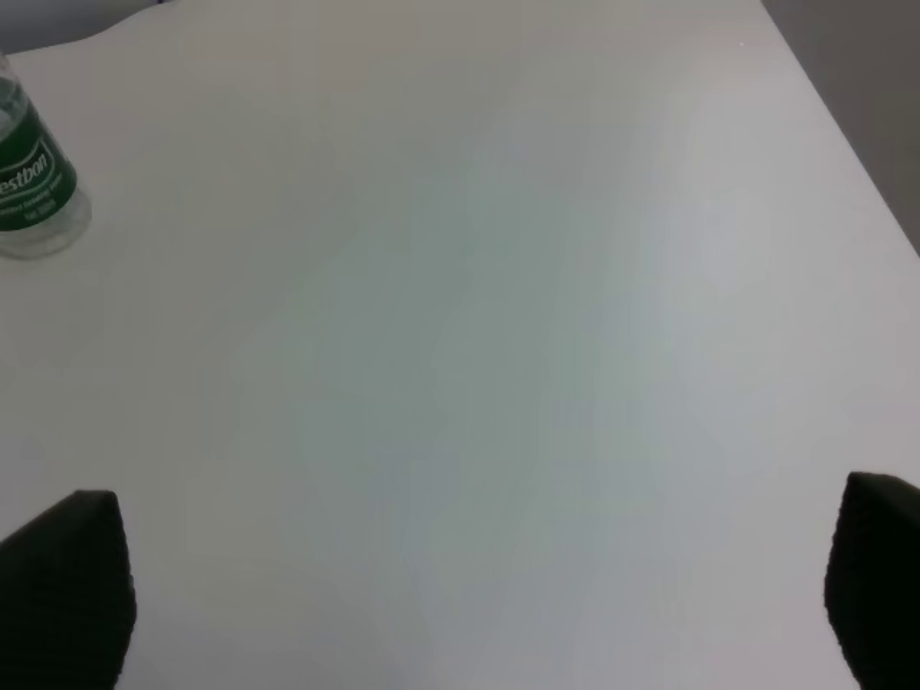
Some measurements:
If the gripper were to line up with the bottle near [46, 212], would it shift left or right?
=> left
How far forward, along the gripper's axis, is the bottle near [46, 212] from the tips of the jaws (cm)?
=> around 29.0 cm
